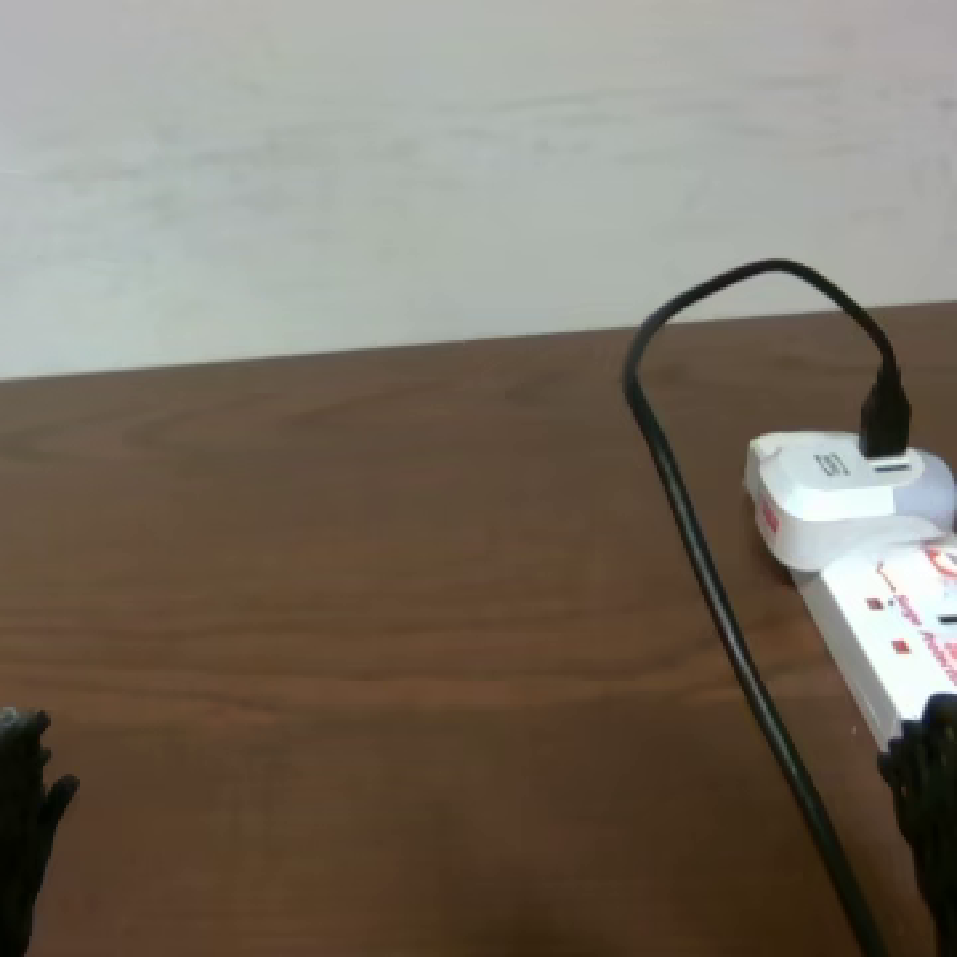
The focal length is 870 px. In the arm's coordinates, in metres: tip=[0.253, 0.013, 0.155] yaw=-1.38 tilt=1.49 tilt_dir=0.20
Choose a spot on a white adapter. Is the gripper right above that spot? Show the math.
White adapter: pixel (926, 628)
Where the gripper would land: below the image
Gap right in the image ≈ 0.150 m
Gap up in the image ≈ 0.172 m
Image right, in the arm's axes = (cos(yaw), sin(yaw)) = (cos(-1.38), sin(-1.38)) = (0.190, -0.982)
Image up, in the arm's axes = (-sin(yaw), cos(yaw)) = (0.982, 0.190)
Move = gap right × image right + gap up × image up = 0.150 × (0.190, -0.982) + 0.172 × (0.982, 0.190) = (0.197, -0.115) m
Target = tip + move = (0.253, 0.013) + (0.197, -0.115) = (0.450, -0.102) m
Length of the move = √(0.197² + (-0.115)²) = 0.228 m
Lined up (within 0.02 m)? 0.228 ≥ 0.02, so no
